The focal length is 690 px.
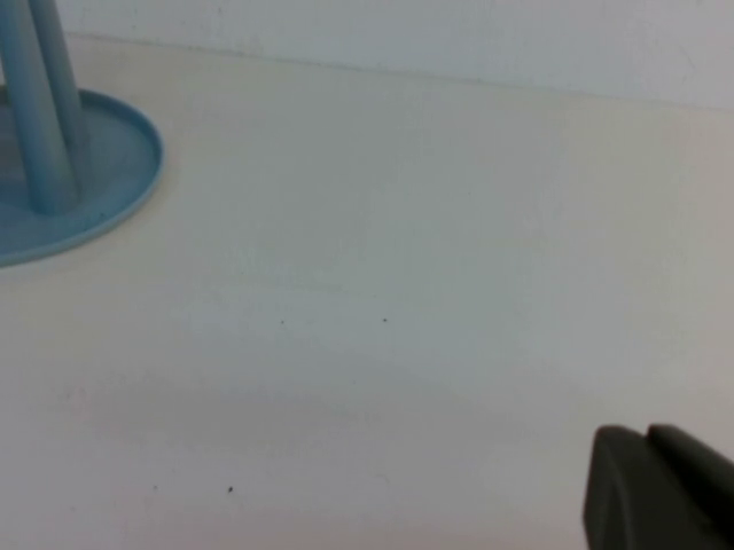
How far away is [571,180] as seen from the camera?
0.486 m

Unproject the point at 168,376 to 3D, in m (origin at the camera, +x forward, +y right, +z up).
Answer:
(0.320, -0.090, -0.040)

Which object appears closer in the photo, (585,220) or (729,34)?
(585,220)

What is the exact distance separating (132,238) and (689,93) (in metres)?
0.469

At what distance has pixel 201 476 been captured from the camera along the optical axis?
0.285 m

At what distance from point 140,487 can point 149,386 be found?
51mm

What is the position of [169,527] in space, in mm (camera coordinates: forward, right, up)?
(267, -74, -91)

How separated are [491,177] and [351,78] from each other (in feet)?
0.521

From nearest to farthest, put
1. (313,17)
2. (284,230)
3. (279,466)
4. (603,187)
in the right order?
(279,466) < (284,230) < (603,187) < (313,17)

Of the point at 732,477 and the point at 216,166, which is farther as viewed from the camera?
the point at 216,166

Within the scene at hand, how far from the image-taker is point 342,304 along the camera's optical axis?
0.370 meters

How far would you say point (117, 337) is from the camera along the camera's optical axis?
1.092ft

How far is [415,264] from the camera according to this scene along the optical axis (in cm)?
40.1

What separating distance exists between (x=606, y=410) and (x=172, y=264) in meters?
0.235

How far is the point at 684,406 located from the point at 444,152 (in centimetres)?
23.7

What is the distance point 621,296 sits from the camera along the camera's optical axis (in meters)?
0.402

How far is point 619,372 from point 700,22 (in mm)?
345

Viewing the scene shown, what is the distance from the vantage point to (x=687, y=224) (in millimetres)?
464

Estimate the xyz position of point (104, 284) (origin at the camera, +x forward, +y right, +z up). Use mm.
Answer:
(358, -133, 3)

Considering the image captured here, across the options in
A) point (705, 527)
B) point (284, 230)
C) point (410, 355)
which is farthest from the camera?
point (284, 230)

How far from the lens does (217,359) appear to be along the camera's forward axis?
0.331 meters

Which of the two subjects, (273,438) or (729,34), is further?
(729,34)

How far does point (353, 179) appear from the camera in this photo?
0.458 metres
